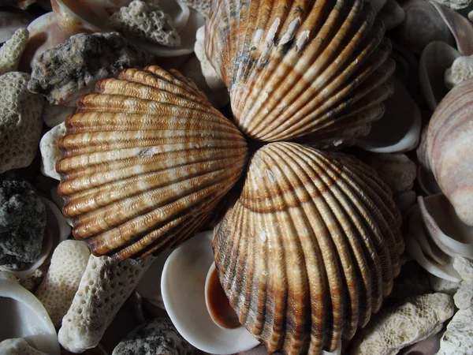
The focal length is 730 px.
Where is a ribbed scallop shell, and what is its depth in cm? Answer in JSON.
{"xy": [146, 162], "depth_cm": 11.7}
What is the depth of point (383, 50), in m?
0.125
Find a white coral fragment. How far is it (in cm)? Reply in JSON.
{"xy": [99, 300], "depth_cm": 12.8}
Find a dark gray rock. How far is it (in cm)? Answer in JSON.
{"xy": [83, 65], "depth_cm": 13.0}
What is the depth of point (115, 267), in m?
0.130
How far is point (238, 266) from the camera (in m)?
0.122
